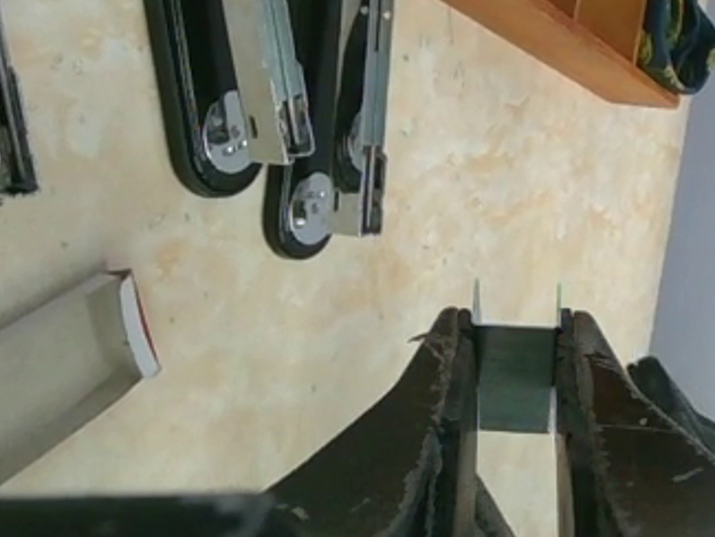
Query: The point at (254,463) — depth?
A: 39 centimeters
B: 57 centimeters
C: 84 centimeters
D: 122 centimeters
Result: A: 39 centimeters
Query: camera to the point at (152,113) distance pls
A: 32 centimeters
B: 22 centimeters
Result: A: 32 centimeters
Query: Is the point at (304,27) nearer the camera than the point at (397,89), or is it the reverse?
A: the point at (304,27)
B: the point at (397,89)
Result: A: the point at (304,27)
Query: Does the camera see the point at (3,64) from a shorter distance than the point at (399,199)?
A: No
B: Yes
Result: B: Yes
